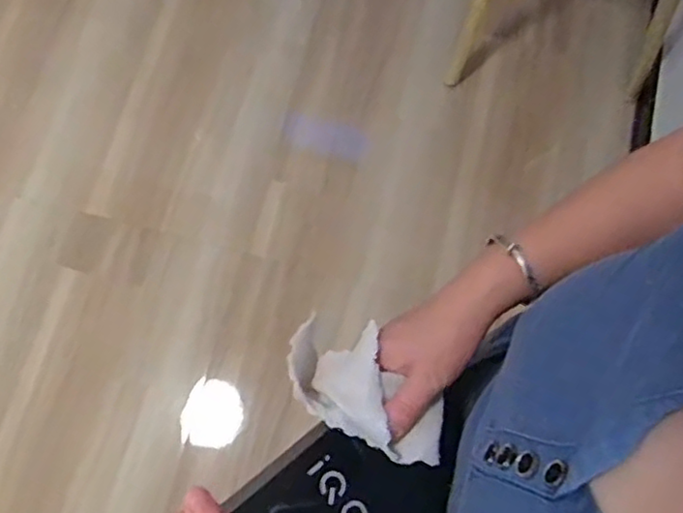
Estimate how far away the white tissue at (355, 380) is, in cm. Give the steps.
Opposite edges: (303, 323), (436, 466)
Real size ≈ 13.0 cm
Size in pixels = sqrt((436 - 303)^2 + (466 - 323)^2) = 195 px
Focal length ≈ 630 px
Distance from the camera = focal length * real size / size in pixels = 630 * 13.0 / 195 = 42.0 cm
